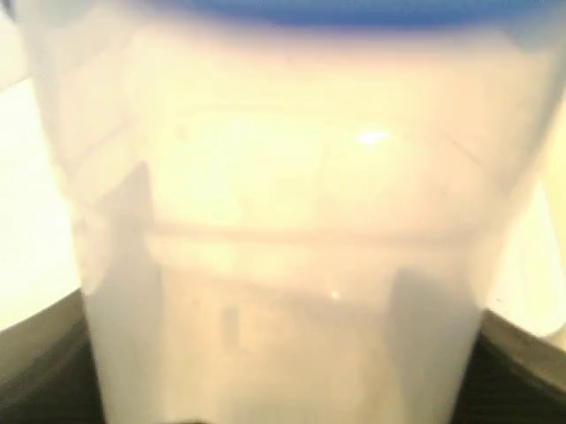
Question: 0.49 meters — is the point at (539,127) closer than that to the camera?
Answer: Yes

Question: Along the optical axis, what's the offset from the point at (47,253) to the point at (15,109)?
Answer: About 0.183 meters

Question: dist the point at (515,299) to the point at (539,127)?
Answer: About 0.208 meters

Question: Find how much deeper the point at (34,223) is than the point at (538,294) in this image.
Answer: About 0.078 meters

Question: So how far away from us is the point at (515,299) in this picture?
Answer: About 0.221 meters

